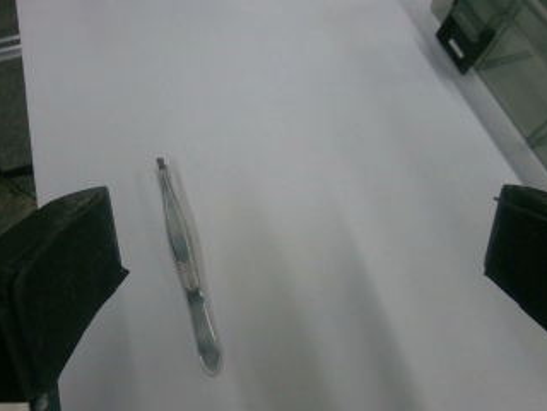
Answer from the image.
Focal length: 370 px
> Depth of the surface at (477, 268) from the viewer? Use cm. No need to be exact. Write numbers in words.
fifteen centimetres
> Along the viewing direction, how far away is the tweezers at pixel (187, 264)? Use cm. No need to be exact. Write numbers in words.
fifteen centimetres
> How much is the distance from the surface at (445, 48) to the surface at (431, 81)? Use cm. No need to be exact. Write numbers in words.
two centimetres
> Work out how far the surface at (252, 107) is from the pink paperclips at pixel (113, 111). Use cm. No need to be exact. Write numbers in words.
no pink paperclips in view
